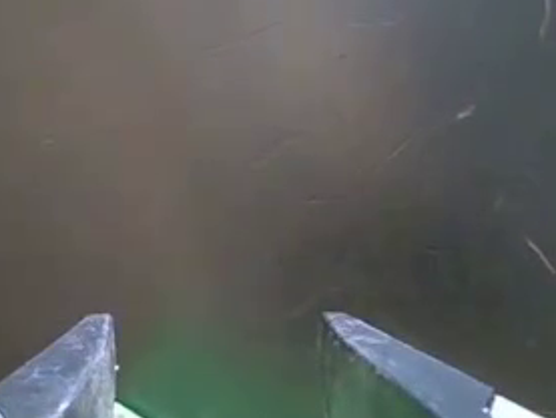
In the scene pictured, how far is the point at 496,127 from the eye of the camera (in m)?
0.18

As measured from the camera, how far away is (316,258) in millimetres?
190

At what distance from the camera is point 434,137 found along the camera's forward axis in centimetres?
18.6

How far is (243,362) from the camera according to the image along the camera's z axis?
193mm

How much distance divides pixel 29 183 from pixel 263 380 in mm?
97

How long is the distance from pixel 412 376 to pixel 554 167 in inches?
4.60

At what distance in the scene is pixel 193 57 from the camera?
19.6cm

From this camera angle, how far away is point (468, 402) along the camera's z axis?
0.08 m

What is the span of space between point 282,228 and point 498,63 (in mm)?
71

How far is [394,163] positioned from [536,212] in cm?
3.8

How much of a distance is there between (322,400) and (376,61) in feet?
0.32

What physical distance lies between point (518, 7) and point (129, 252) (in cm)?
12.7

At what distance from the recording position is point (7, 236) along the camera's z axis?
0.20 metres

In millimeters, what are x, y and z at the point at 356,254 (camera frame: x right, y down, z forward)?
(21, 13, 189)

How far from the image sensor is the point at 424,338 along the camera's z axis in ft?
0.61

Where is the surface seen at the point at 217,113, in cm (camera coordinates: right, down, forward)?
(-1.8, -2.8, 19.5)

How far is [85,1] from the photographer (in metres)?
0.20

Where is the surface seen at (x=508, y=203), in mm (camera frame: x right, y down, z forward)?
(59, -1, 184)
